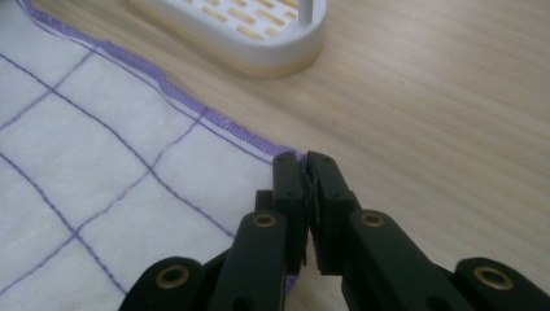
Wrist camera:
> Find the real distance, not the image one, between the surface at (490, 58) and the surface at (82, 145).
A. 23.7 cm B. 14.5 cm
A
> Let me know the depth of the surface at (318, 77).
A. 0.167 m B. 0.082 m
A
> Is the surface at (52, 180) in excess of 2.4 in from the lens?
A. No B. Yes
B
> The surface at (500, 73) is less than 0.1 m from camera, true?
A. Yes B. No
B
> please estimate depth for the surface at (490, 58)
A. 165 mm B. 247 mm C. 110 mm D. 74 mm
A
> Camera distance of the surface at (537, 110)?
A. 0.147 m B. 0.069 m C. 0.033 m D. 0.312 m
A
